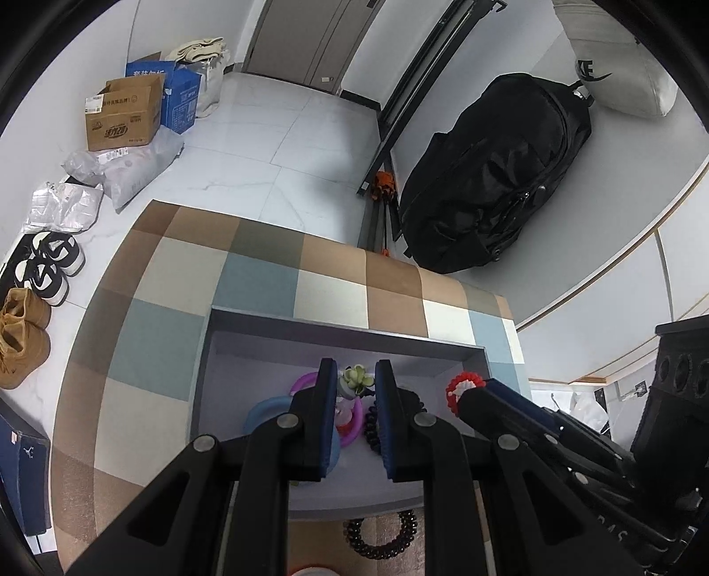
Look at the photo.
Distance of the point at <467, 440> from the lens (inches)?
About 2.8 in
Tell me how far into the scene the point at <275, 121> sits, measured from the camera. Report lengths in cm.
About 118.8 cm
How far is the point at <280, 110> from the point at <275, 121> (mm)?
About 204 mm
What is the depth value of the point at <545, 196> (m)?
About 0.345 m
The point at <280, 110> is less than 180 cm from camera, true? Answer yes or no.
Yes
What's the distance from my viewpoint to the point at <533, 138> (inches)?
About 10.9 in
